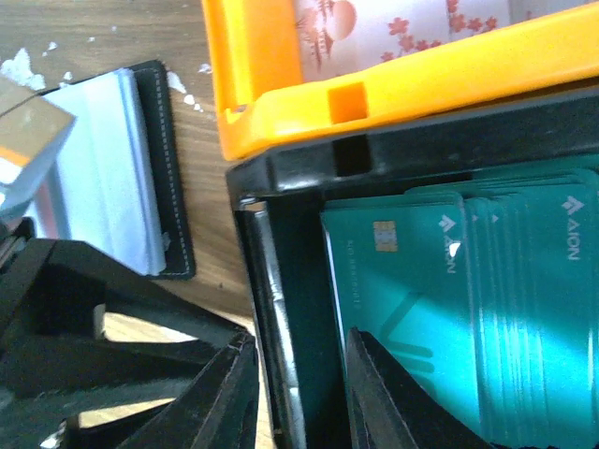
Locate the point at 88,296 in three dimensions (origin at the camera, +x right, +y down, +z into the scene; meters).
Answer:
(-0.077, 0.026, 0.132)

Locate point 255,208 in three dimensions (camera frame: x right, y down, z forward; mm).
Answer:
(-14, -6, 114)

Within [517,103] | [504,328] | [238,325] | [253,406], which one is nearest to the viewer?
[517,103]

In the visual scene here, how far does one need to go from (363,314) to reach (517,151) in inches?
3.52

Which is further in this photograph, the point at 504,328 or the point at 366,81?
the point at 504,328

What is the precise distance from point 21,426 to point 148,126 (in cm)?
12.4

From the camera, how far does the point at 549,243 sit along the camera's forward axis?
0.11 meters

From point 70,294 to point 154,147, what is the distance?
75 mm

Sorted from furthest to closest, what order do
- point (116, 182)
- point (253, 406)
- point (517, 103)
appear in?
1. point (116, 182)
2. point (253, 406)
3. point (517, 103)

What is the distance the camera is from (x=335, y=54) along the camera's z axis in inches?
5.32

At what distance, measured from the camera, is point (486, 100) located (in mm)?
64

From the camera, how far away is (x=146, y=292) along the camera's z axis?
137 millimetres

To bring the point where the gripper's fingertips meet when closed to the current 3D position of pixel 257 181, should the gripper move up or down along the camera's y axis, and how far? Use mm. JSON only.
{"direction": "up", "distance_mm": 43}

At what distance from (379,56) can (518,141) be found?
7.7 cm

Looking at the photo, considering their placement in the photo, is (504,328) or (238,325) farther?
(238,325)

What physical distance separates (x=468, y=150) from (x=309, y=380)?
97 mm

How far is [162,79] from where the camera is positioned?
0.17m

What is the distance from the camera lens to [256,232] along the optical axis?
0.12m

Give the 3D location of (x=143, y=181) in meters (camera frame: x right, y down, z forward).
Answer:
(-0.074, -0.021, 0.171)

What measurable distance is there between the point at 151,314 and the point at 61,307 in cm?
3.1

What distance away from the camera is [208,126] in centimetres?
16.7

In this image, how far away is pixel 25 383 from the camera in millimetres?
90

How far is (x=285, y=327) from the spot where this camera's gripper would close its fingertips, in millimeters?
25

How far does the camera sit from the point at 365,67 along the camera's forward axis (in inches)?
5.06

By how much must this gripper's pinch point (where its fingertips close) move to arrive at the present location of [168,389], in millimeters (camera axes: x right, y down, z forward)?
(-42, 19, 19)

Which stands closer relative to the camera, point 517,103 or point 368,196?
point 517,103

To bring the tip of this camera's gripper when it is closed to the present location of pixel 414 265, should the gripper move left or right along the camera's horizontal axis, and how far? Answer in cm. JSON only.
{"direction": "right", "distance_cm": 3.8}
